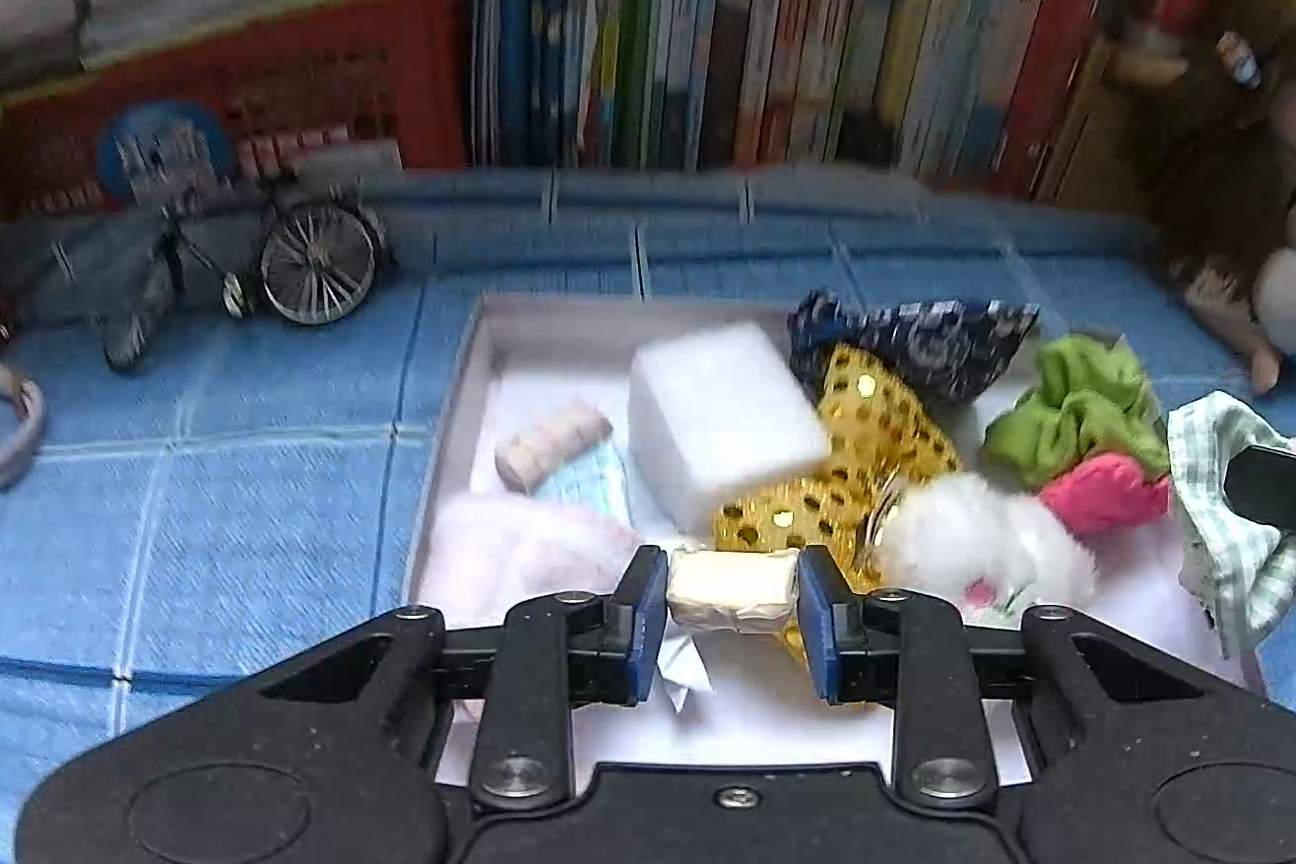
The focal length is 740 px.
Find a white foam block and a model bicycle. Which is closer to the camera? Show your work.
White foam block: at (722, 421), depth ≈ 23.8 cm
Model bicycle: at (311, 270), depth ≈ 32.4 cm
Comparison: 23.8 < 32.4
Answer: white foam block
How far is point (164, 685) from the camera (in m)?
0.191
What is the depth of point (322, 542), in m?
0.242
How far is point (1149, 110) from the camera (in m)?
0.378
